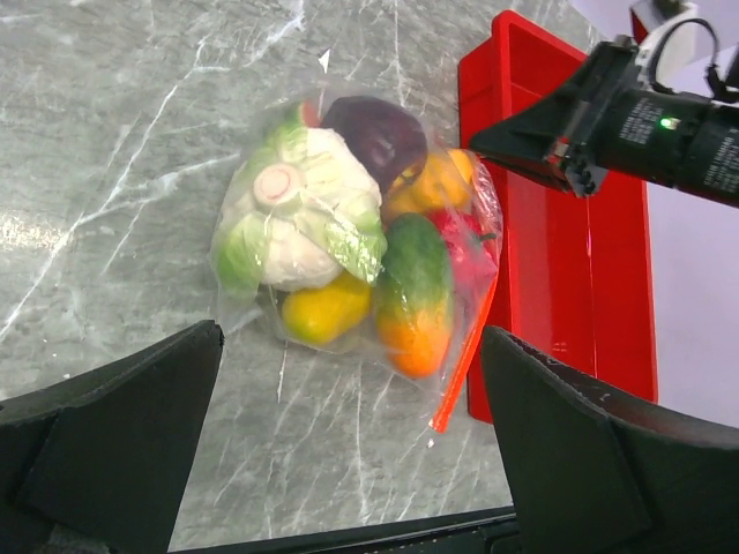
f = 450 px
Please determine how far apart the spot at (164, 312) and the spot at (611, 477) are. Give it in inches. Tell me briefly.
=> It comes to 12.4 inches.
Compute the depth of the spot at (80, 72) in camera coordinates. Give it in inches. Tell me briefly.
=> About 12.0 inches.
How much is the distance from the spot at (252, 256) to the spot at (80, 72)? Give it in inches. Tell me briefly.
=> roughly 7.0 inches
